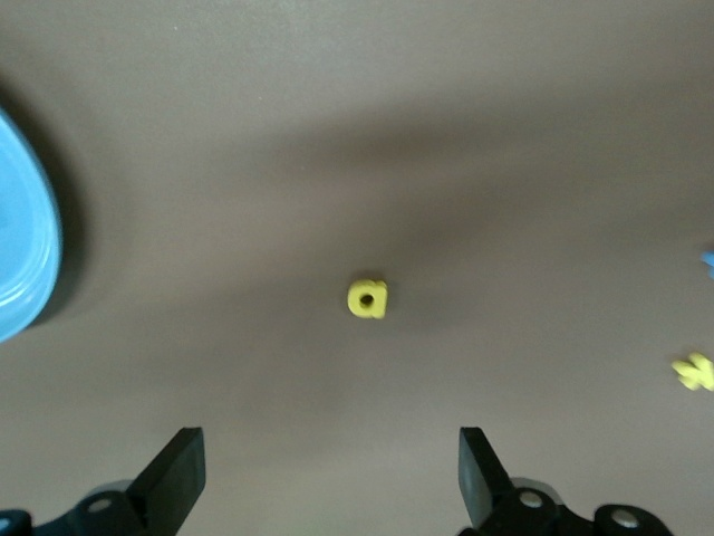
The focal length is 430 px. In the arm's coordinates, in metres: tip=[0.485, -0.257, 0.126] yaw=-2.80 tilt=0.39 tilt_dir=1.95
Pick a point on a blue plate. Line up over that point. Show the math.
Blue plate: at (30, 237)
Spot straight below the gripper: (340, 272)
Error right in the picture ≈ -0.185 m
Error up in the picture ≈ 0.035 m
Picture right, in the arm's axes = (cos(yaw), sin(yaw)) = (cos(-2.80), sin(-2.80)) = (-0.942, -0.335)
Picture up, in the arm's axes = (-sin(yaw), cos(yaw)) = (0.335, -0.942)
Move = error right * picture right + error up * picture up = -0.185 * (-0.942, -0.335) + 0.035 * (0.335, -0.942) = (0.186, 0.029) m
New position = tip + move = (0.485, -0.257) + (0.186, 0.029) = (0.671, -0.228) m
Distance to move = sqrt(0.186^2 + 0.029^2) = 0.188 m
Lined up before moving (within 0.02 m)? 0.188 >= 0.02, so no
